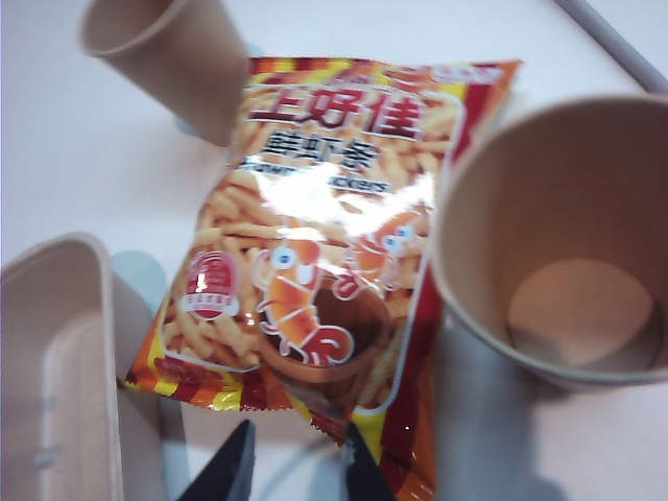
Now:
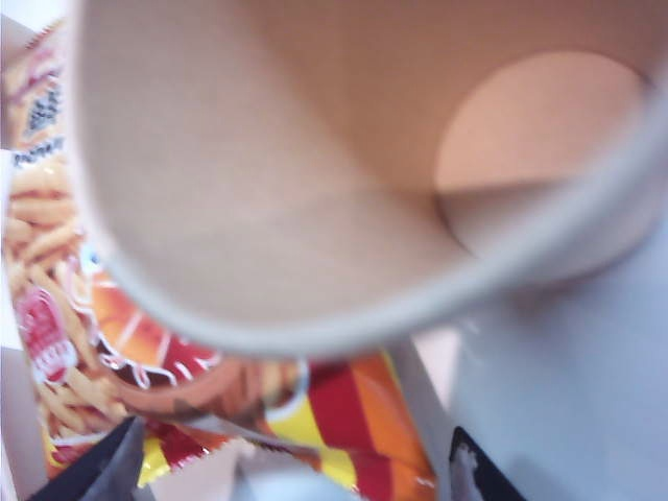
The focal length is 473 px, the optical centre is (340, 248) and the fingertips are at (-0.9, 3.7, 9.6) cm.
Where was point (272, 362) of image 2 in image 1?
[376, 380]
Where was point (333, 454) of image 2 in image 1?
[377, 449]
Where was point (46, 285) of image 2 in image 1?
[234, 255]
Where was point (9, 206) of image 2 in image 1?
[223, 186]
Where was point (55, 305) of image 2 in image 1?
[236, 272]
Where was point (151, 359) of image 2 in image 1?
[297, 341]
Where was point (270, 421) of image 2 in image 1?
[355, 413]
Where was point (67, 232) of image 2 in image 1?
[269, 232]
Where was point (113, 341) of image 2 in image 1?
[275, 317]
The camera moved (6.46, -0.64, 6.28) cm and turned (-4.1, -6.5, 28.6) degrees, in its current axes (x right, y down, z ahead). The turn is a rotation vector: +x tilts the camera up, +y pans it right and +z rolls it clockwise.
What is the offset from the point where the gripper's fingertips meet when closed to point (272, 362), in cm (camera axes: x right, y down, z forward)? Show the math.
Same point in image 1: (376, 380)
Lens distortion: small
With the camera's turn undone = (376, 380) rotated by (4.1, 6.5, -28.6) degrees = (479, 301)
Parallax in x = 479 - 272 = 207 px
Pixels from centre = 479 - 340 = 139 px
Depth = (focal length · move right - pixels from centre · move ahead) / parallax = (473 · 6.46 - 139 · 6.28) / 207 = (3055.58 - 872.92) / 207 = 2182.66 / 207 = 10.5 cm
Right of the camera = (x - centre x) · depth / focal length = (272 - 340) · 10.5 / 473 = -1.5 cm
Down from the camera = (y - centre y) · depth / focal length = (362 - 248) · 10.5 / 473 = 2.5 cm
From the fingertips = (right, down, depth) - fingertips = (-1.5, 2.5, 10.5) - (-0.9, 3.7, 9.6) = (-0.6, -1.2, 0.9) cm
Is that point where the fingertips would close? maybe
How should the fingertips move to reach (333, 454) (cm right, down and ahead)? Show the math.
Same point in image 1: (377, 449)
Lens distortion: small
With the camera's turn undone = (377, 449) rotated by (4.1, 6.5, -28.6) degrees = (512, 361)
Parallax in x = 512 - 333 = 179 px
Pixels from centre = 512 - 340 = 172 px
Depth = (focal length · move right - pixels from centre · move ahead) / parallax = (473 · 6.46 - 172 · 6.28) / 179 = (3055.58 - 1080.16) / 179 = 1975.42 / 179 = 11.0 cm
Right of the camera = (x - centre x) · depth / focal length = (333 - 340) · 11.0 / 473 = -0.2 cm
Down from the camera = (y - centre y) · depth / focal length = (454 - 248) · 11.0 / 473 = 4.8 cm
From the fingertips = (right, down, depth) - fingertips = (-0.2, 4.8, 11.0) - (-0.9, 3.7, 9.6) = (0.7, 1.1, 1.4) cm
Is that point where the fingertips would close? maybe
